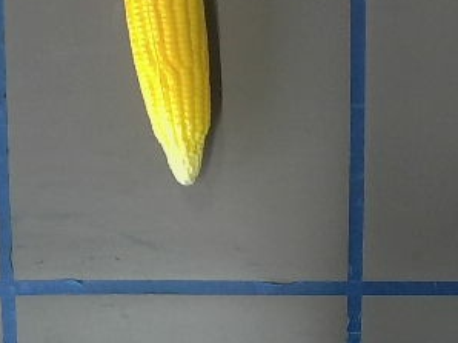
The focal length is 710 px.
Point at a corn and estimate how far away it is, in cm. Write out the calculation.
Location: (165, 34)
Opposite edges: (131, 47), (209, 37)
Span in the image = sqrt((209 - 131)^2 + (47 - 37)^2) = 79 px
Actual span ≈ 4.9 cm
Distance = focal length * actual span / span in the image = 710 * 4.9 / 79 = 44.0 cm
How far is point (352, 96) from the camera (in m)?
0.473
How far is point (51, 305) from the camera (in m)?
0.497
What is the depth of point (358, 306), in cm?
48.6
